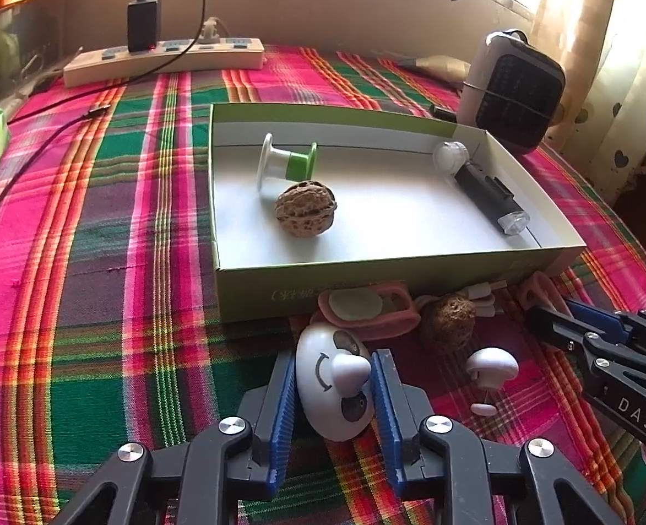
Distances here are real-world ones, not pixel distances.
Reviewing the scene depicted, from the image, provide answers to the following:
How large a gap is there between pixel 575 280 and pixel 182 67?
17.79 inches

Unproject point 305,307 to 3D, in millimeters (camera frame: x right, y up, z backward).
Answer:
(-8, -19, -146)

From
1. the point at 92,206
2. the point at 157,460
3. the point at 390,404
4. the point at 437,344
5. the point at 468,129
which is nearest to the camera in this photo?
the point at 157,460

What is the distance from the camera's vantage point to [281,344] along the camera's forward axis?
0.141 m

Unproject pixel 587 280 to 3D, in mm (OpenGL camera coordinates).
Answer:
(223, -13, -223)

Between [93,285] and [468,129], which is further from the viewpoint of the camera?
[468,129]

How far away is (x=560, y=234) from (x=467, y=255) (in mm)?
129

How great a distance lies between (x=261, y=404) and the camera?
0.087m

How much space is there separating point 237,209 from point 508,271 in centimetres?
15.8

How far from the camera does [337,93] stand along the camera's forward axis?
344 millimetres

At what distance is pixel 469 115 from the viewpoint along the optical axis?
1.061ft

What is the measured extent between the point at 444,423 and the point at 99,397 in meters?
0.126

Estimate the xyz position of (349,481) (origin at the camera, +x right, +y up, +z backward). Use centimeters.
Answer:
(0.9, -8.2, -10.8)

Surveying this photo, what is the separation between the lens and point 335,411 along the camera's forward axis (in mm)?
104

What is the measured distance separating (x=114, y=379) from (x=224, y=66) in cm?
36.2

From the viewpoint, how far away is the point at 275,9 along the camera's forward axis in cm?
44.2

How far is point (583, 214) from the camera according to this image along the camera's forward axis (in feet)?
1.005

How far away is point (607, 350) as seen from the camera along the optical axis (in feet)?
0.365

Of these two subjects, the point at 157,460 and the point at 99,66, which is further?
the point at 99,66

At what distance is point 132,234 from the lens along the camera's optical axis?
0.162 metres

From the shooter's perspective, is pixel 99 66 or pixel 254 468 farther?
pixel 99 66

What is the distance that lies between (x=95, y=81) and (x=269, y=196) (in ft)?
1.019

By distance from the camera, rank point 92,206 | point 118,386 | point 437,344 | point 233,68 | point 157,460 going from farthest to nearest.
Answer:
point 233,68, point 92,206, point 437,344, point 118,386, point 157,460
